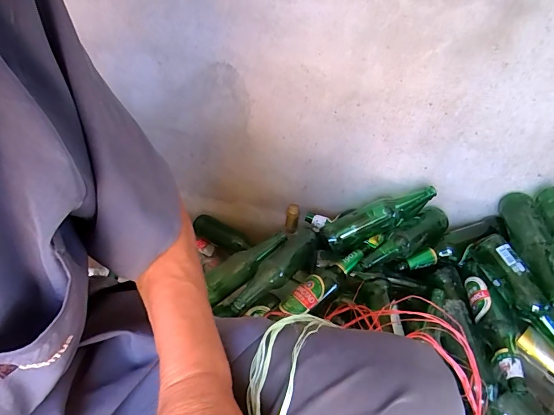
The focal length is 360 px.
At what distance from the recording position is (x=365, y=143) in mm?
799

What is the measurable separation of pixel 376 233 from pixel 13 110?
69.3cm

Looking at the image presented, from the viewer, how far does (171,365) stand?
297mm

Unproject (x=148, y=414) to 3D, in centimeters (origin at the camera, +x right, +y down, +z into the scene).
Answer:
(-11.4, 18.5, 33.4)

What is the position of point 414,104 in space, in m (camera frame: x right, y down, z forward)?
(0.283, -0.211, 0.720)

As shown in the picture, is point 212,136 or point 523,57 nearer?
point 523,57

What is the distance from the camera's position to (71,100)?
23.5 centimetres

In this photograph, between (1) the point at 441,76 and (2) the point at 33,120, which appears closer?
(2) the point at 33,120

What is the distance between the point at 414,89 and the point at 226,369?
630mm

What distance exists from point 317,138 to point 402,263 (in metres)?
0.340

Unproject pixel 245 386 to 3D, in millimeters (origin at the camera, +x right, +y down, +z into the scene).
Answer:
(-27, 159, 324)

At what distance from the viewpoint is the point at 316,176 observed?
0.891m

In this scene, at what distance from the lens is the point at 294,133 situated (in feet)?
2.776

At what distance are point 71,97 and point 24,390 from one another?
0.656 ft

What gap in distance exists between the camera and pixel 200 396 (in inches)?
10.98

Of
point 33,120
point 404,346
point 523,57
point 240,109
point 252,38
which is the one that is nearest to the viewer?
point 33,120

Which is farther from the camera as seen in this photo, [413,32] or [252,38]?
[252,38]

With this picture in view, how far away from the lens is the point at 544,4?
575 mm

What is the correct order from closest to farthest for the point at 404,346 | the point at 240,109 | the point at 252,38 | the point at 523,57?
the point at 404,346 → the point at 523,57 → the point at 252,38 → the point at 240,109

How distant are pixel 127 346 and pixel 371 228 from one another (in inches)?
21.76

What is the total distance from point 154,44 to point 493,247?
2.717ft

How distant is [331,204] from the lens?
0.918m

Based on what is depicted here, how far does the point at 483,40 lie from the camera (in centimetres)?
63.1
